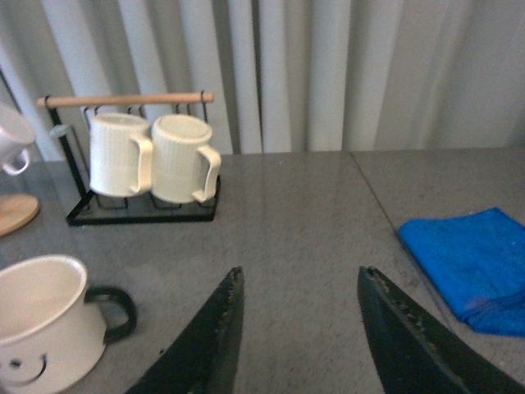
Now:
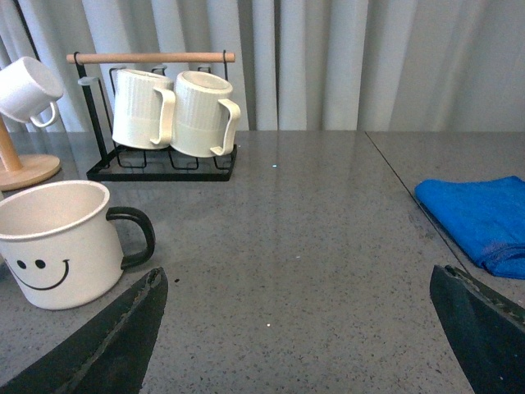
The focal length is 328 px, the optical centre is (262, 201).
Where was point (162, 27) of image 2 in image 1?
[138, 55]
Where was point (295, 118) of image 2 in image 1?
[279, 140]
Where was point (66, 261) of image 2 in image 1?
[43, 355]
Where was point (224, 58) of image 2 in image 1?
[202, 99]
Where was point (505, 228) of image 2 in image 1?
[487, 276]
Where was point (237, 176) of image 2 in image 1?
[221, 215]
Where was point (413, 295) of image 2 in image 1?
hidden
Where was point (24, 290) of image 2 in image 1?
[0, 383]
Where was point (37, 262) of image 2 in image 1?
[14, 361]
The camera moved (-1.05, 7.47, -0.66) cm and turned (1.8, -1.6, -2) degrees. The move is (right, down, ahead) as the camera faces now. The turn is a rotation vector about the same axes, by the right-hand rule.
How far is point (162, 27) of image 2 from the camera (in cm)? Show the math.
Same point in image 1: (138, 55)
Lens distortion: small
With the camera's turn undone = (138, 55) rotated by (-1.8, 1.6, 2) degrees = (155, 65)
Disparity in y = 65 − 27 = 38 px
Pixels from centre = 65 − 201 = -136 px
Depth = (focal length × move down − pixels from centre × move ahead) ÷ disparity = (328 × 7.47 − (-136) × (-0.66)) ÷ 38 = (2450.16 − 89.76) ÷ 38 = 2360.4 ÷ 38 = 62.1 cm
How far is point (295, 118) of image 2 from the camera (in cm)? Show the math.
Same point in image 1: (279, 140)
Lens distortion: small
With the camera's turn undone = (279, 140) rotated by (-1.8, 1.6, 2) degrees = (290, 151)
Disparity in y = 151 − 118 = 33 px
Pixels from centre = 151 − 201 = -50 px
Depth = (focal length × move down − pixels from centre × move ahead) ÷ disparity = (328 × 7.47 − (-50) × (-0.66)) ÷ 33 = (2450.16 − 33) ÷ 33 = 2417.16 ÷ 33 = 73.2 cm
